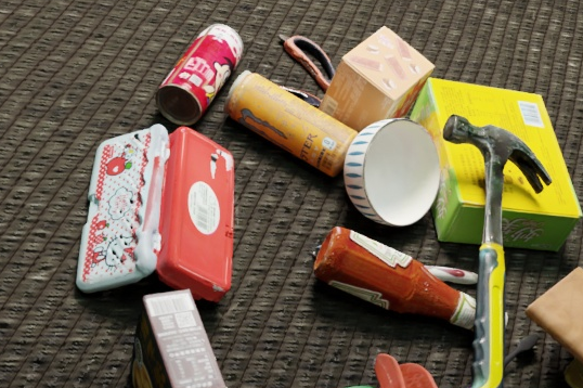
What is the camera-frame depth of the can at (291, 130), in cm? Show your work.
Opposite edges: (230, 88), (345, 154)
True size across the line of sight: about 14.9 cm
Size in the image = sqrt((345 - 230)^2 + (154 - 88)^2) = 133 px
Focal length: about 990 px
Depth = focal length * true size / size in the image = 990 * 14.9 / 133 = 110.9 cm
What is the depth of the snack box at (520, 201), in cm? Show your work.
Opposite edges: (503, 88), (504, 245)
True size across the line of sight: about 18.6 cm
Size in the image = sqrt((504 - 503)^2 + (245 - 88)^2) = 157 px
Depth = focal length * true size / size in the image = 990 * 18.6 / 157 = 117.3 cm
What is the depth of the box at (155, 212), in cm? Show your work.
Opposite edges: (193, 129), (193, 297)
True size across the line of sight: about 16.4 cm
Size in the image = 297 - 129 = 168 px
Depth = focal length * true size / size in the image = 990 * 16.4 / 168 = 96.6 cm
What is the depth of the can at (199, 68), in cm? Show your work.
Opposite edges: (232, 28), (166, 120)
True size across the line of sight: about 12.7 cm
Size in the image = sqrt((232 - 166)^2 + (120 - 28)^2) = 113 px
Depth = focal length * true size / size in the image = 990 * 12.7 / 113 = 111.3 cm
